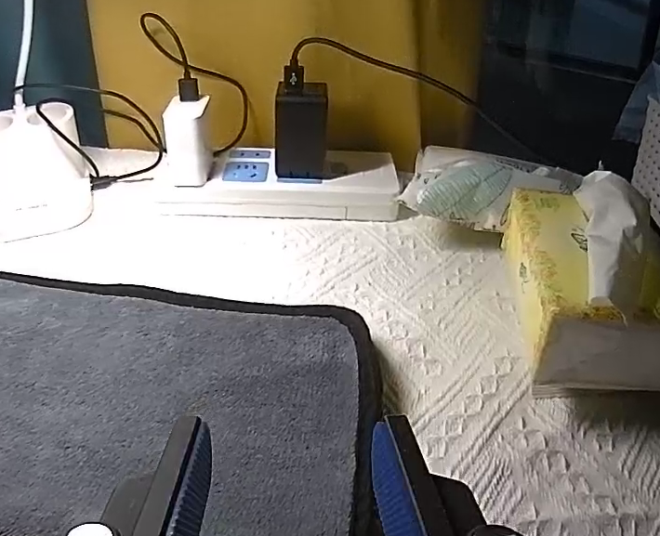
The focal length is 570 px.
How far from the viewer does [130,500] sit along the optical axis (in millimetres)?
87

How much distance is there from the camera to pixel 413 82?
43.5cm

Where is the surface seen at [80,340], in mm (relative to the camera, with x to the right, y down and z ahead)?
(-142, 41, 304)

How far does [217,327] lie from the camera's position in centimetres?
32.3

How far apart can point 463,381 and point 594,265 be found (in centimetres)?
9.9

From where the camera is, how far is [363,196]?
1.423 feet

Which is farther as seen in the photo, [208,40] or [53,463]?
[208,40]

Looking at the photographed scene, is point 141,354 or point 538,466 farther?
point 141,354

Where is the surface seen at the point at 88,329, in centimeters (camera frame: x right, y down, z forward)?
(-14.1, 3.6, 31.3)

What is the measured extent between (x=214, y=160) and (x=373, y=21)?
0.166m

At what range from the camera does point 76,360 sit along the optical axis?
0.954 ft

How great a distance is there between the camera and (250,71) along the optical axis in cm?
44.1

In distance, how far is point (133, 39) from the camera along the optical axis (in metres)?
0.437

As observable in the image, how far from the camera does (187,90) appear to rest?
1.332 ft

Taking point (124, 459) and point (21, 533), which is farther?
point (124, 459)

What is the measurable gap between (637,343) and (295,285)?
213 mm

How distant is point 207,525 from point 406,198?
0.259 metres
